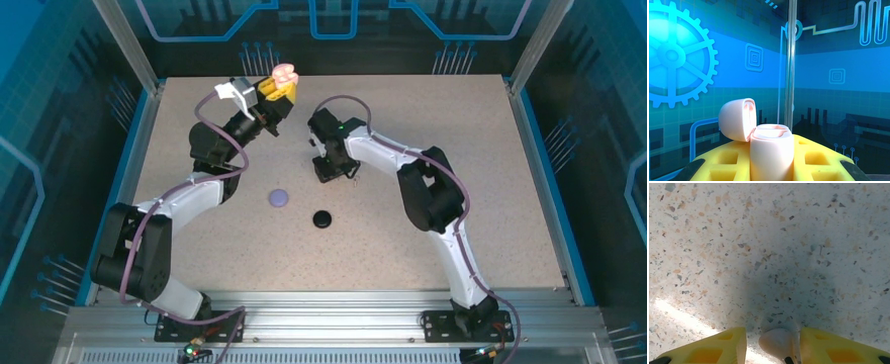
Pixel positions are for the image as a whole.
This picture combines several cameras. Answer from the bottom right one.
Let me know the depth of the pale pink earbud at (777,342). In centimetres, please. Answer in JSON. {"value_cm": 9.3}
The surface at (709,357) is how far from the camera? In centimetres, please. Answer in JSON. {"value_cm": 7.4}
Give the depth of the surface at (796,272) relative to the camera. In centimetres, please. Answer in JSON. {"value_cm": 9.3}
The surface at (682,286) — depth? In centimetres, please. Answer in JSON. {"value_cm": 9.8}
